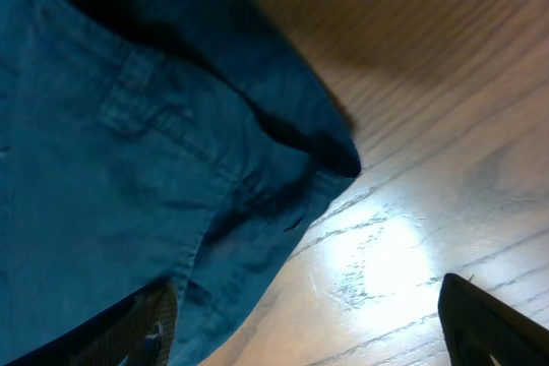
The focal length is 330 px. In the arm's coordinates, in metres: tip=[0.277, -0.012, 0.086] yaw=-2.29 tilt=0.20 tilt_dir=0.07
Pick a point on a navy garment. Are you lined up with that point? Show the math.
Navy garment: at (171, 156)
Where the gripper would land: (330, 197)
Gap right in the picture ~ -0.094 m
Gap up in the picture ~ 0.020 m
Picture right, in the arm's axes = (cos(yaw), sin(yaw)) = (cos(-2.29), sin(-2.29)) = (-0.659, -0.752)
Picture up, in the arm's axes = (-sin(yaw), cos(yaw)) = (0.752, -0.659)
Move = gap right * picture right + gap up * picture up = -0.094 * (-0.659, -0.752) + 0.020 * (0.752, -0.659) = (0.077, 0.058) m
Goal = tip + move = (0.277, -0.012) + (0.077, 0.058) = (0.354, 0.046) m
Length of the move = sqrt(0.077**2 + 0.058**2) = 0.096 m
Lined up (within 0.02 m)? 0.096 >= 0.02, so no
